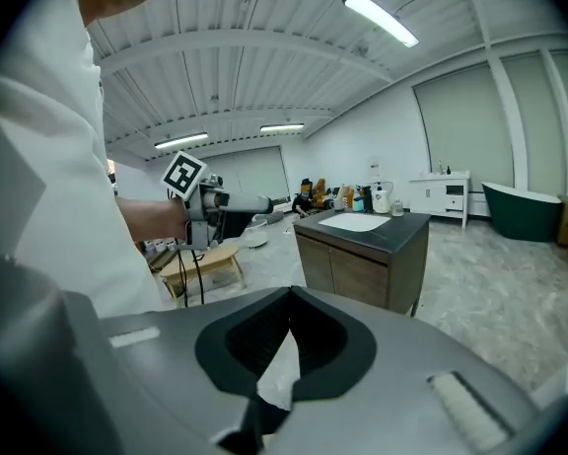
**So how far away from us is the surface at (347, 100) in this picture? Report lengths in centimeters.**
272.6 centimeters.

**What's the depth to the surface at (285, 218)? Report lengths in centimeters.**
472.0 centimeters.

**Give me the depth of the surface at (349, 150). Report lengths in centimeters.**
354.8 centimeters.

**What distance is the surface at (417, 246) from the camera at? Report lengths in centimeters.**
56.6 centimeters.

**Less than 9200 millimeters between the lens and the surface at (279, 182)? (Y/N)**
Y.

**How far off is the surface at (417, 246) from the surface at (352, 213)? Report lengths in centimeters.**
50.9 centimeters.

